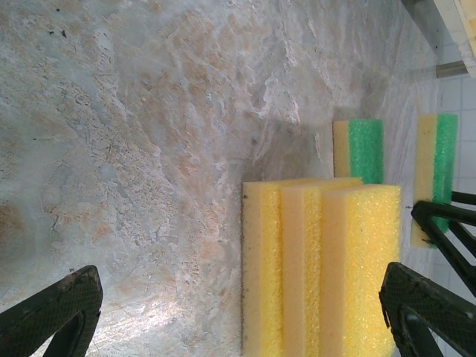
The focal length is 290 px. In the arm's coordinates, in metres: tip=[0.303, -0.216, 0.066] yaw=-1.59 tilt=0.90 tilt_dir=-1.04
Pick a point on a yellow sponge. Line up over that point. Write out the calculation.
Yellow sponge: at (361, 216)
Where the gripper would land: (147, 246)
Gap right in the picture ≈ 0.084 m
Gap up in the picture ≈ 0.011 m
Picture right, in the arm's axes = (cos(yaw), sin(yaw)) = (cos(-1.59), sin(-1.59)) = (-0.019, -1.000)
Picture up, in the arm's axes = (-sin(yaw), cos(yaw)) = (1.000, -0.019)
Move = gap right × picture right + gap up × picture up = 0.084 × (-0.019, -1.000) + 0.011 × (1.000, -0.019) = (0.009, -0.084) m
Target = tip + move = (0.303, -0.216) + (0.009, -0.084) = (0.312, -0.300) m
Distance to move = √(0.009² + (-0.084)²) = 0.084 m
Already lined up (within 0.02 m)? 0.084 ≥ 0.02, so no
